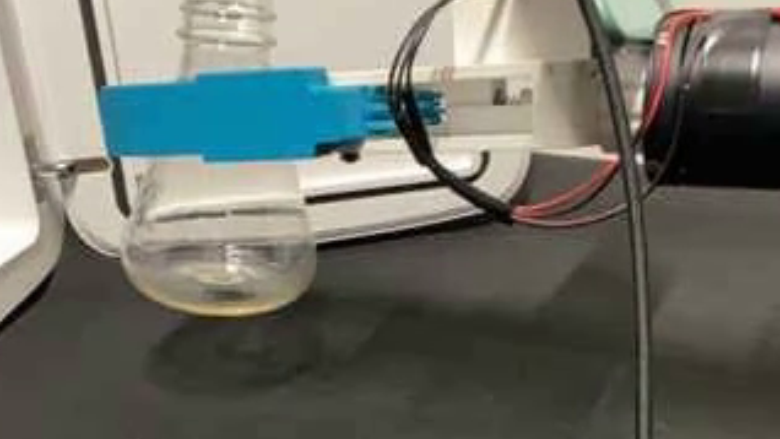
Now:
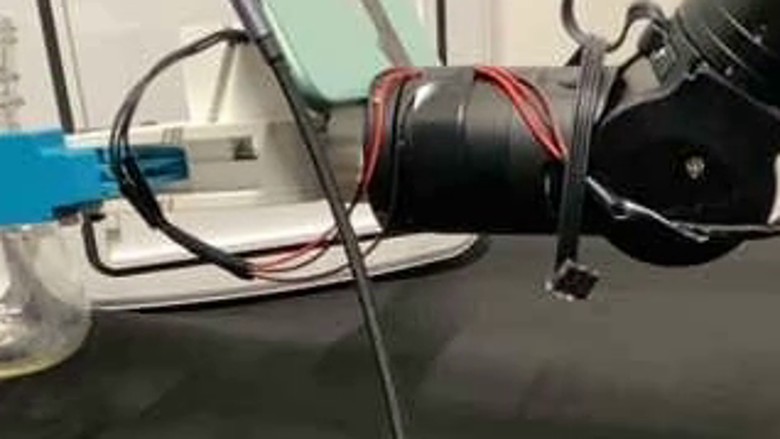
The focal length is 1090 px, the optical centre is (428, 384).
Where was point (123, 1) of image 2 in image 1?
out of view
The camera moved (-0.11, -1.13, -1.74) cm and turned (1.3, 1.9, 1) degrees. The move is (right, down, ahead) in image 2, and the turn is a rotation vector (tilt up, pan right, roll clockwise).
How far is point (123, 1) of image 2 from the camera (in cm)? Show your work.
Match in image 1: out of view, so can't triangulate
Estimated depth ≈ 56.6 cm
